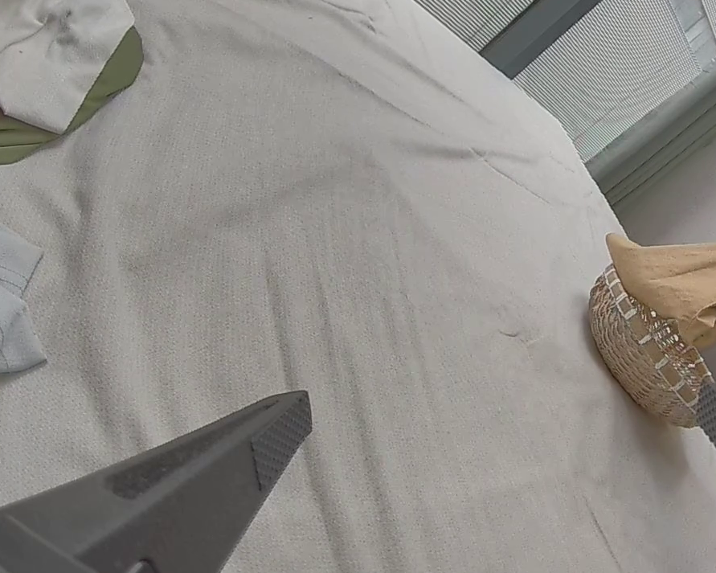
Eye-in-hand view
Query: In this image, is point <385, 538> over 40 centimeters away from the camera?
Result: No
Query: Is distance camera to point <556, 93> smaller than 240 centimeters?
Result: Yes
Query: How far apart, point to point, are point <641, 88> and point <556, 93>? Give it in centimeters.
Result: 41.8 centimeters
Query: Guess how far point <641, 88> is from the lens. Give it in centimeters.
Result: 128.6 centimeters
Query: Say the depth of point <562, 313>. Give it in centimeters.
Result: 49.9 centimeters
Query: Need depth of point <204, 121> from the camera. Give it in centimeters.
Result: 30.2 centimeters
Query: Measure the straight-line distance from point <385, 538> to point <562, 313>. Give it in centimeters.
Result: 37.9 centimeters
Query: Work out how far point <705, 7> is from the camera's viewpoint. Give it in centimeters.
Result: 94.7 centimeters
